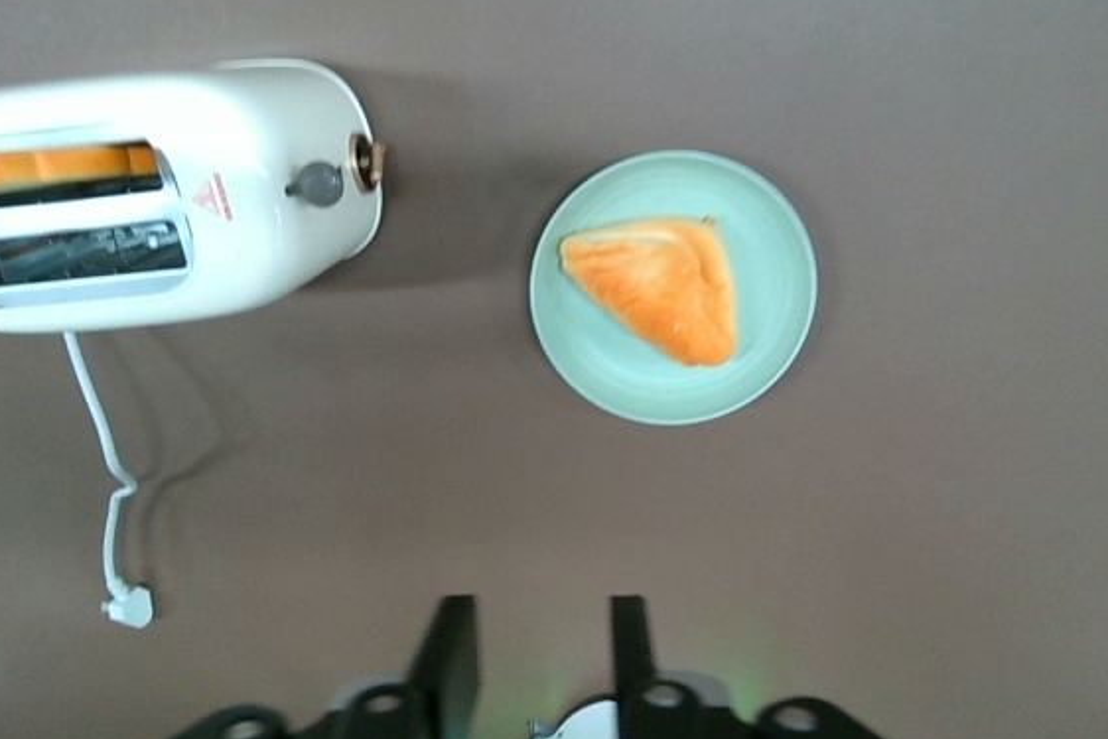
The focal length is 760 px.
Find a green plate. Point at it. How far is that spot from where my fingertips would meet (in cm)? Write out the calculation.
Where the fingertips would meet: pixel (548, 617), depth ≈ 15.5 cm
Green plate: pixel (616, 369), depth ≈ 56.9 cm
Forward = object depth − fingertip depth = 56.9 − 15.5 = 41.4 cm
Right of the fingertips ≈ 2.5 cm
Down from the fingertips ≈ -4.4 cm
Distance = √(forward² + right² + down²) = √(41.4² + 2.5² + (-4.4)²) = 41.7 cm
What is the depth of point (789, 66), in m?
0.49
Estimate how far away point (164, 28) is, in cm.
50.8
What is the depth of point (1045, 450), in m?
0.58
